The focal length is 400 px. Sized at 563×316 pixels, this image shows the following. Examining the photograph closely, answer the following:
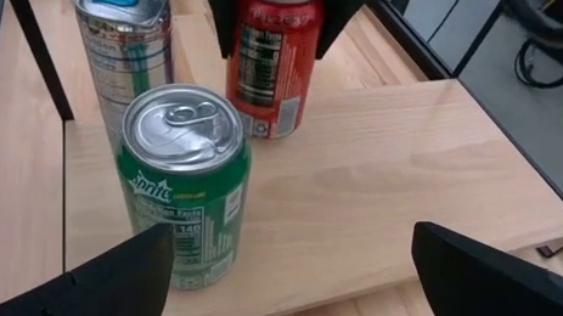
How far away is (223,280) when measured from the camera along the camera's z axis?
0.264 meters

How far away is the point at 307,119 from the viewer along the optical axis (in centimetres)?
37.4

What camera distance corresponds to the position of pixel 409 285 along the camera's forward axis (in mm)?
327

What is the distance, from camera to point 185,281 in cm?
23.7

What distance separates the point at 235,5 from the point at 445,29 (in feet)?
7.672

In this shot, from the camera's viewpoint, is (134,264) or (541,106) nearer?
(134,264)

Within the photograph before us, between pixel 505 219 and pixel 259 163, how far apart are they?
20.8 centimetres

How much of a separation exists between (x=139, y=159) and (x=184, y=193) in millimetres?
24

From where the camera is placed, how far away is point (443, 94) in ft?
1.416

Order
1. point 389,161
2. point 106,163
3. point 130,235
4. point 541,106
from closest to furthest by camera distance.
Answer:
point 130,235 < point 106,163 < point 389,161 < point 541,106

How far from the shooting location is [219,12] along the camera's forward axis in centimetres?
25.3

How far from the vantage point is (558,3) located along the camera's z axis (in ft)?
6.766

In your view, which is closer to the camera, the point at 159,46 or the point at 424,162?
the point at 159,46

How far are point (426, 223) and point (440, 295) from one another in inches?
0.77

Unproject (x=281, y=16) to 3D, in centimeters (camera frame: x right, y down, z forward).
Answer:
(0.0, -8.9, 25.2)

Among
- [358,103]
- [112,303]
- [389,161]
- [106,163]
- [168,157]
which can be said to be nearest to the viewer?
[112,303]

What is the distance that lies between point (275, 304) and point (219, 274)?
44 mm

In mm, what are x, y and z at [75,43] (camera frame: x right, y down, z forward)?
(-245, -137, 460)

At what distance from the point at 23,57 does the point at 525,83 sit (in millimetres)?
2229

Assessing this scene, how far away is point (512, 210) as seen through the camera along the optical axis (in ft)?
1.112

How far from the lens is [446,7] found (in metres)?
2.455

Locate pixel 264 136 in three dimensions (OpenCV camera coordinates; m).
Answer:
(-0.015, -0.018, 0.333)

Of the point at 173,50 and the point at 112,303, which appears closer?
the point at 112,303
